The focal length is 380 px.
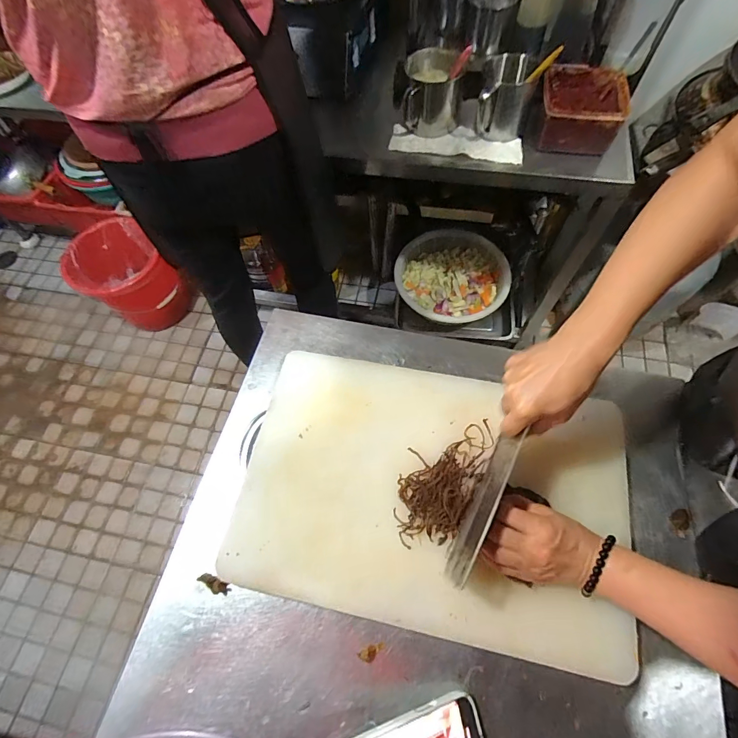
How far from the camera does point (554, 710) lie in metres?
0.39

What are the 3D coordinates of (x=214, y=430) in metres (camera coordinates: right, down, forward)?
(-0.529, 0.211, 1.316)

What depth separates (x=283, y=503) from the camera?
459 mm

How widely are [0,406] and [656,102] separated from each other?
2153 millimetres

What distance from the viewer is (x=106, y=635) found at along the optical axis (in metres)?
1.04

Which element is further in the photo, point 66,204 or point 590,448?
point 66,204

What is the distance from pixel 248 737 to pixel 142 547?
963mm

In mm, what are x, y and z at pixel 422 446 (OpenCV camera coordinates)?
(67, 97, 480)

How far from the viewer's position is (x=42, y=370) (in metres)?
1.42

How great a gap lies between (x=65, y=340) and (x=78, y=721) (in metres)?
1.20

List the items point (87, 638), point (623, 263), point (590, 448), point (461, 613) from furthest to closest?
1. point (87, 638)
2. point (590, 448)
3. point (461, 613)
4. point (623, 263)

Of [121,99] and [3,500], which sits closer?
[121,99]

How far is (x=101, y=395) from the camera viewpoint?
54.17 inches

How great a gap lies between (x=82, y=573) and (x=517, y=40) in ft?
5.78

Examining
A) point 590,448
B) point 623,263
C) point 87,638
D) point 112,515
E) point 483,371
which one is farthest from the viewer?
point 112,515

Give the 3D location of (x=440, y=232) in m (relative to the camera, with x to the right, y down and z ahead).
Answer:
(0.255, -0.485, 1.366)

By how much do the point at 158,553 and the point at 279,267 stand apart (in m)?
1.00

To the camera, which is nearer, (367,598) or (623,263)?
(623,263)

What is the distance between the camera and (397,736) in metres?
0.34

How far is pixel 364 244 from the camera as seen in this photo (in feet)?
4.80

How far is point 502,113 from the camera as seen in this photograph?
76.7cm

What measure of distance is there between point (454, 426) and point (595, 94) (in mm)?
772

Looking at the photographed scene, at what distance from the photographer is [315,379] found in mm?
524
